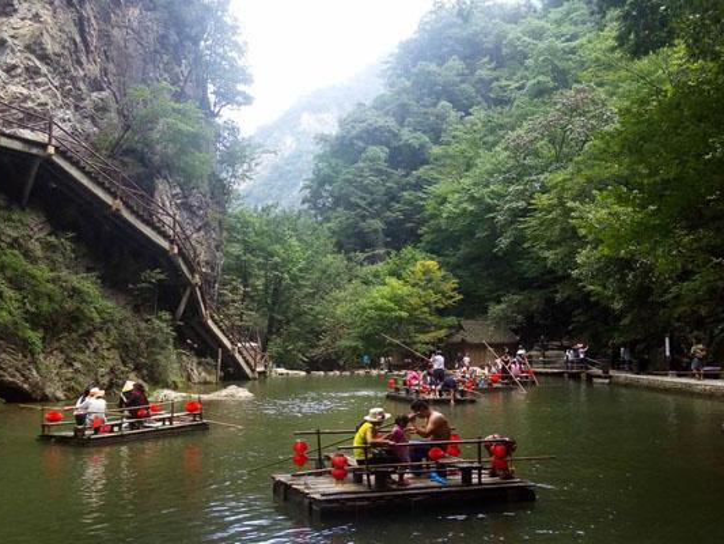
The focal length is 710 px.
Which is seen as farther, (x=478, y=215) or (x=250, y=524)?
(x=478, y=215)

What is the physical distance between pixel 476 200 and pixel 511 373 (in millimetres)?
21778

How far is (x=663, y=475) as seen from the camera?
12.3 metres

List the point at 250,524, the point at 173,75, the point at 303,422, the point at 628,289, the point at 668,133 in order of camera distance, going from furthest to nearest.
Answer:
1. the point at 173,75
2. the point at 628,289
3. the point at 303,422
4. the point at 668,133
5. the point at 250,524

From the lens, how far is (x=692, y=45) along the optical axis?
11.3m

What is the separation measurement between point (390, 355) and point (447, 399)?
25.8m

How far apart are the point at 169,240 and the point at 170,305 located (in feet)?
17.4

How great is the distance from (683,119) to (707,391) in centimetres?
1761

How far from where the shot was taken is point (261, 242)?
50.4 metres

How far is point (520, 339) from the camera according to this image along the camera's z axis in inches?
1919

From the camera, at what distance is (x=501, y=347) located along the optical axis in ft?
153

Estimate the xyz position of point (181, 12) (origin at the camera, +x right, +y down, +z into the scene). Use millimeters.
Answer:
(-11255, -16117, 43738)

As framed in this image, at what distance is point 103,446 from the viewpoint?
15.6m

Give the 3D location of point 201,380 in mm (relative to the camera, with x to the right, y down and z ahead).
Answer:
(-7877, 5306, 34517)

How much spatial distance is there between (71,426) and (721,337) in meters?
26.2

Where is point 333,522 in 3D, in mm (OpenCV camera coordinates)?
(-387, 3398, 9557)

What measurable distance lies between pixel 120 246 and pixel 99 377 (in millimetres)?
7654

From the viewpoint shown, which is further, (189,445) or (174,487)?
(189,445)

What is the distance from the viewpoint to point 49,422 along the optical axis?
637 inches

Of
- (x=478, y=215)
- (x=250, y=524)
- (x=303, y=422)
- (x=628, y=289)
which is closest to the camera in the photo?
(x=250, y=524)

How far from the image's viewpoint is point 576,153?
1672 inches

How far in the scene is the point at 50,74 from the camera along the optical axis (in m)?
30.4

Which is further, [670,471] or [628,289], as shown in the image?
[628,289]
